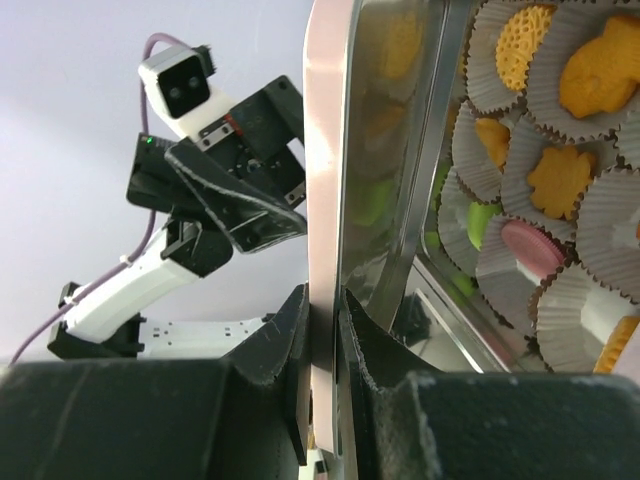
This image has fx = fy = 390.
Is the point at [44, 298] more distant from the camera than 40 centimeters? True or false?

True

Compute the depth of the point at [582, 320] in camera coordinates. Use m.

About 0.226 meters

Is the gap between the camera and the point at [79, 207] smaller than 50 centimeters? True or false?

False

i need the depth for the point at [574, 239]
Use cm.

About 19.8 centimeters

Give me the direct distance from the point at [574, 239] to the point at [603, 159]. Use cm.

About 4.1 centimeters

